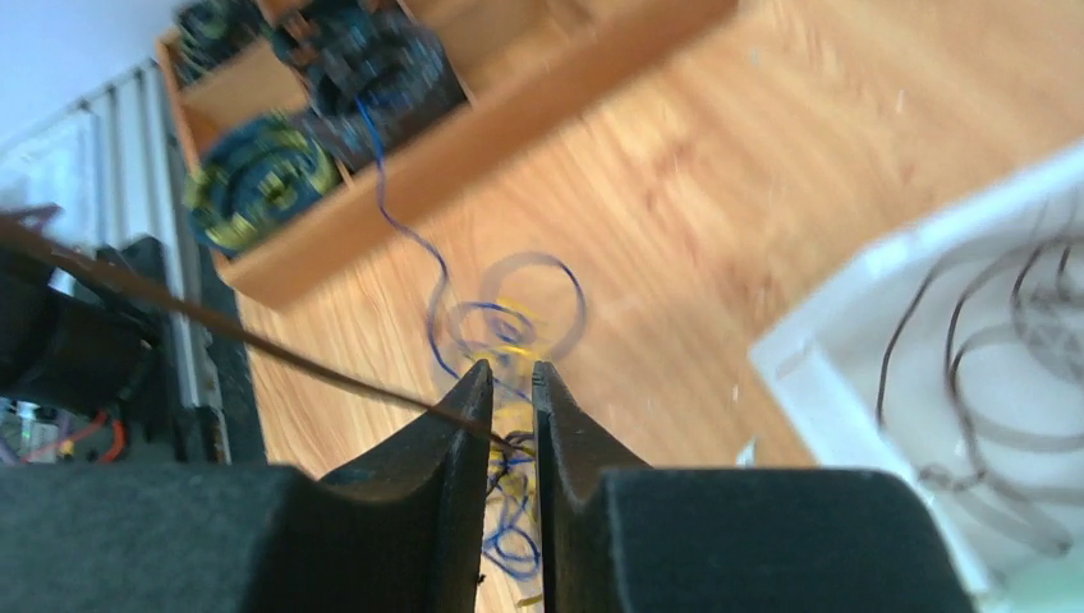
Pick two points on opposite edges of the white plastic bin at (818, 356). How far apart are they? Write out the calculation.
Real size: about 12.1 cm
Opposite edges: (762, 377), (1068, 377)
Size in pixels = 1068 - 762 = 306 px
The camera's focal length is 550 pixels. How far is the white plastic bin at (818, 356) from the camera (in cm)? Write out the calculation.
Depth = focal length * real size / size in pixels = 550 * 12.1 / 306 = 21.7 cm
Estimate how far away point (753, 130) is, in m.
0.305
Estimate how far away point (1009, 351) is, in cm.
22.5
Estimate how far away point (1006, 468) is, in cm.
21.1
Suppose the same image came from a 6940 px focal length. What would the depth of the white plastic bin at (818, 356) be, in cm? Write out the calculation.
Depth = focal length * real size / size in pixels = 6940 * 12.1 / 306 = 274.4 cm
